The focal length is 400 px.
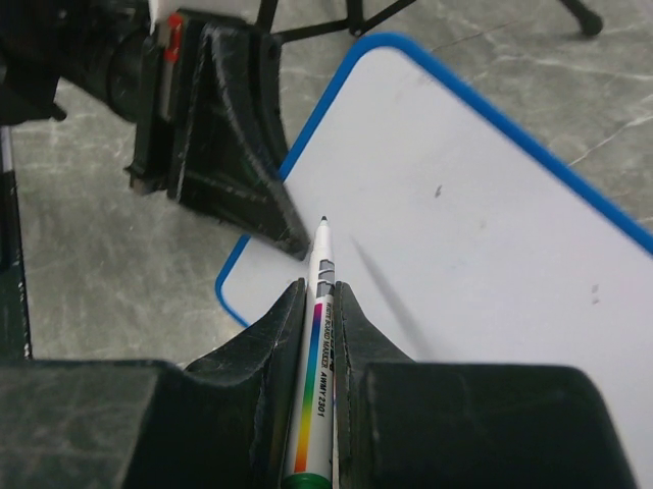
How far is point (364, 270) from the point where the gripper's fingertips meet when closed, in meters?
0.077

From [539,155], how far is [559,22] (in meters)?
0.373

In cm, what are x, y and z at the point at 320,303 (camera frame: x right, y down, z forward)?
(-0.4, 2.0, 13.0)

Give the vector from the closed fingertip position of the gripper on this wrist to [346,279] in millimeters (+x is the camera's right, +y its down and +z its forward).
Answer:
(12, 3, 81)

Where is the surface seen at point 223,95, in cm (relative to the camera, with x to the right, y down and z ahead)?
(-5.4, -7.1, 19.3)

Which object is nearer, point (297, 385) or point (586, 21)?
point (297, 385)

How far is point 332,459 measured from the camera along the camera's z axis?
87mm

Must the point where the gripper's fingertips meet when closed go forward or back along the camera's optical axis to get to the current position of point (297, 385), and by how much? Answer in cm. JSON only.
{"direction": "back", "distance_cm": 4.7}

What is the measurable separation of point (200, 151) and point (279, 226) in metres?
0.059

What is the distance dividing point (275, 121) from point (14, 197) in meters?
0.381

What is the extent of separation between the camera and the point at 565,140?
0.388 meters

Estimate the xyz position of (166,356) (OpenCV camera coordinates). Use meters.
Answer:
(-0.152, 0.103, 0.362)

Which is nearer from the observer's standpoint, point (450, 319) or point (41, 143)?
point (450, 319)

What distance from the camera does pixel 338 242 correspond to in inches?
8.73

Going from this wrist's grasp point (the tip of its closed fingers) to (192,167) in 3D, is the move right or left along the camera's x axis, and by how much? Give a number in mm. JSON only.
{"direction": "left", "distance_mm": 72}

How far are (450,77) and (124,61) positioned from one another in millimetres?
170

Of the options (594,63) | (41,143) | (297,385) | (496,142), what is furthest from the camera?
(41,143)

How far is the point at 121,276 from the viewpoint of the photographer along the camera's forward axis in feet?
1.285

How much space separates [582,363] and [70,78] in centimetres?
31.7

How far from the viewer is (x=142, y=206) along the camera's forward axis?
0.414 meters

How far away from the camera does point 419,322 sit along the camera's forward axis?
22.1 cm

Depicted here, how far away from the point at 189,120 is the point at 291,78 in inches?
10.75

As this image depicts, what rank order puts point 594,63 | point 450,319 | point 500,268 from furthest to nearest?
point 594,63
point 450,319
point 500,268

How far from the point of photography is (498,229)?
0.599 ft

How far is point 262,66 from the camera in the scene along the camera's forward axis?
211 mm

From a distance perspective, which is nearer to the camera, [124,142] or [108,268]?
[108,268]

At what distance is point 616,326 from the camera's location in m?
0.178
